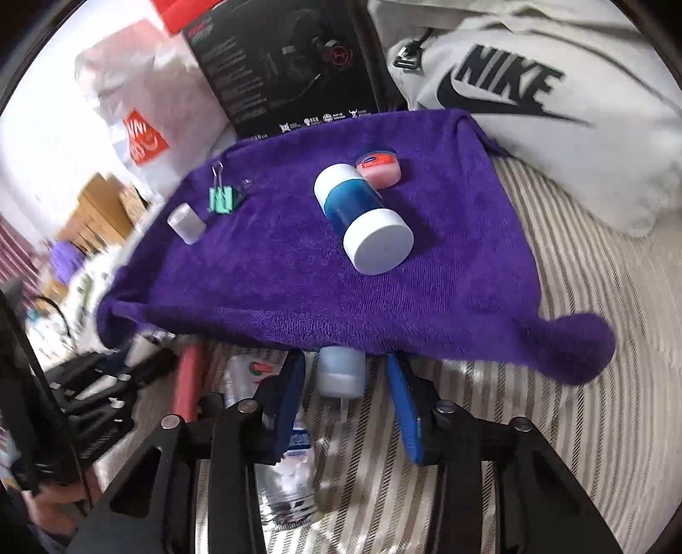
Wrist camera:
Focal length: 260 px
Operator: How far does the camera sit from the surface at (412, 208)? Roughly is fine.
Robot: 17 cm.
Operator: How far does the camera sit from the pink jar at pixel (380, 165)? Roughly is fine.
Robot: 18 cm.
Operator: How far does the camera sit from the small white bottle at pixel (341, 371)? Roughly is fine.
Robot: 11 cm.
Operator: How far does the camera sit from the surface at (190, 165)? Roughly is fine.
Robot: 31 cm.
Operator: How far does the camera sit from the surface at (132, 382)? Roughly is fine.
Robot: 12 cm.
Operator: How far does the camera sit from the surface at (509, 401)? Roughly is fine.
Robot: 10 cm.
